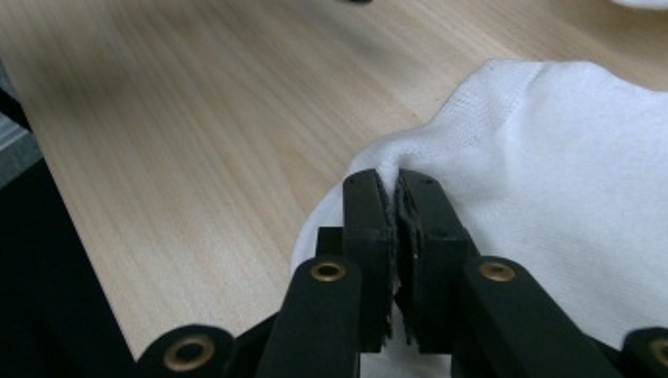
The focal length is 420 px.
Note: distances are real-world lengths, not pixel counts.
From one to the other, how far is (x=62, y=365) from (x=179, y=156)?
12.4cm

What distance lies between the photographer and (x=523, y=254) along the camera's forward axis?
8.9cm

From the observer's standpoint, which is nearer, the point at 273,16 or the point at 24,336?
the point at 273,16

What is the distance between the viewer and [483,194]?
9.5 cm

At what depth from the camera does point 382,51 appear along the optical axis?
0.143 meters

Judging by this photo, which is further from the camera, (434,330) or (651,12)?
(651,12)

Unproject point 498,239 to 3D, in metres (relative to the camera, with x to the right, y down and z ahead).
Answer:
(0.036, 0.011, 0.091)

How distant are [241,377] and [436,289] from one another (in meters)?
0.034

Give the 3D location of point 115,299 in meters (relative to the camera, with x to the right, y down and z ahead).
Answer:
(-0.064, 0.032, 0.126)

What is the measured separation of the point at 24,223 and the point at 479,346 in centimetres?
24.8

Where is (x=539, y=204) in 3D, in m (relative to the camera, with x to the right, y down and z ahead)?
(0.047, 0.004, 0.094)

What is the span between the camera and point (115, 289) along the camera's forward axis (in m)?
0.128

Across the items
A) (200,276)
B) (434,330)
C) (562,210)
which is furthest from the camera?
(200,276)

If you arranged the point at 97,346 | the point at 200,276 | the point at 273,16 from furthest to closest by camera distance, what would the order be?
the point at 97,346
the point at 273,16
the point at 200,276

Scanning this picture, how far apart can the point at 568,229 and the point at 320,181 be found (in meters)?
0.068

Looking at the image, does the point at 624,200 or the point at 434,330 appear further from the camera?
the point at 624,200

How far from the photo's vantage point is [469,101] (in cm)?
11.0

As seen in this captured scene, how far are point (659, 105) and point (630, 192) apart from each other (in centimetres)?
2.5

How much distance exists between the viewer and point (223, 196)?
133mm

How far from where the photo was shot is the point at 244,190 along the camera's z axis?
5.20 inches

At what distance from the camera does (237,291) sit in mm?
119

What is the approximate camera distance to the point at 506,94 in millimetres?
117

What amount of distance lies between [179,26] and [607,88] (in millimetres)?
154
